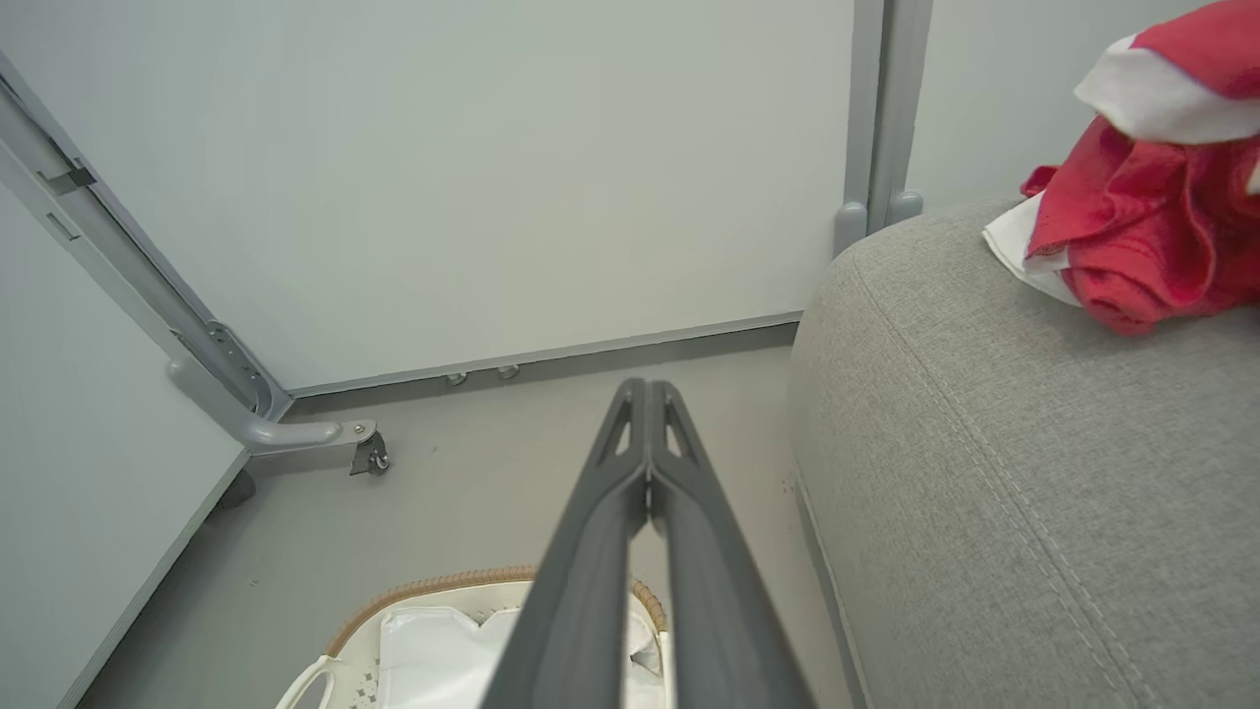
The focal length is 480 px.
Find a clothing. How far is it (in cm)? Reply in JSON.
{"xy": [1143, 237], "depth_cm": 19.4}
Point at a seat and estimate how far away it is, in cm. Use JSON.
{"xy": [1033, 444], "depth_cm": 21.0}
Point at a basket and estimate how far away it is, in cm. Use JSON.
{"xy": [444, 583], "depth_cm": 44.5}
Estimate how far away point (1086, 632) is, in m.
0.165
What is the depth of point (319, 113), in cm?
56.8
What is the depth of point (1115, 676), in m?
0.153
